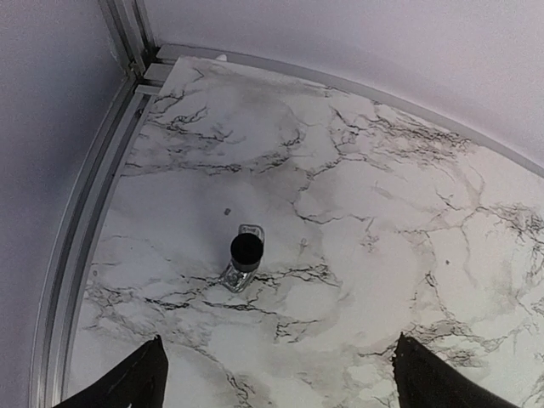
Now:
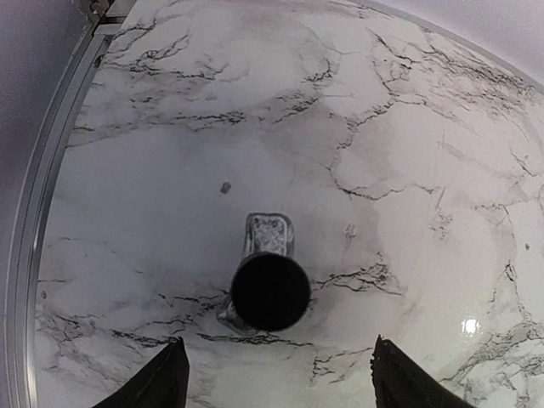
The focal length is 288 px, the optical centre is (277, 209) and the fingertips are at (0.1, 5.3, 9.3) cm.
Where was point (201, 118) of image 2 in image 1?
[214, 167]
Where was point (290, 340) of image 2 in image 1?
[262, 309]
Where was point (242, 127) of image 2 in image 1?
[239, 174]
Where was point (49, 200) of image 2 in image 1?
[104, 209]
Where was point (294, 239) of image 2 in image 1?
[266, 245]
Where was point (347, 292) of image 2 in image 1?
[300, 281]
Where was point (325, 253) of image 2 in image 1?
[286, 255]
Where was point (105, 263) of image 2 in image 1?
[145, 253]
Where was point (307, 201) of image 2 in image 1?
[276, 222]
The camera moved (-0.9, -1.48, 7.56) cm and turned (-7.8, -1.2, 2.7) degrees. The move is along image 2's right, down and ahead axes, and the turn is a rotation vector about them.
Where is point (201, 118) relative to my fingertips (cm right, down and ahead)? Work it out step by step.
In image 1: (214, 167)
Lens distortion: small
With the camera's turn undone = (214, 167) rotated by (7.8, 1.2, -2.7) degrees = (216, 129)
Shift in x = 216 - 201 = 15 px
Pixels from centre = 216 - 277 = -61 px
Depth = (focal length × move right - pixels from centre × move ahead) / shift = (288 × (-0.9) - (-61) × 7.56) / 15 = (-259.2 - (-461.16)) / 15 = 201.96 / 15 = 13.5 cm
Right of the camera ≈ -3.8 cm
Down from the camera ≈ -4.5 cm
Offset = (right, down, depth) - fingertips = (-3.8, -4.5, 13.5) - (0.1, 5.3, 9.3) = (-3.9, -9.8, 4.2) cm
Between the fingers? no
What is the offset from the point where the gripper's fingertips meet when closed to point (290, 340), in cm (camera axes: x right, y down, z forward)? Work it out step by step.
In image 1: (262, 309)
Lens distortion: small
With the camera's turn undone = (262, 309) rotated by (7.8, 1.2, -2.7) degrees = (272, 267)
Shift in y = 267 - 340 = -73 px
Pixels from centre = 267 - 209 = 58 px
Depth = (focal length × move down - pixels from centre × move ahead) / shift = (288 × (-1.48) - 58 × 7.56) / (-73) = (-426.24 - 438.48) / (-73) = -864.72 / (-73) = 11.8 cm
Right of the camera ≈ 0.6 cm
Down from the camera ≈ 5.8 cm
Offset = (right, down, depth) - fingertips = (0.6, 5.8, 11.8) - (0.1, 5.3, 9.3) = (0.5, 0.5, 2.5) cm
Between the fingers? no
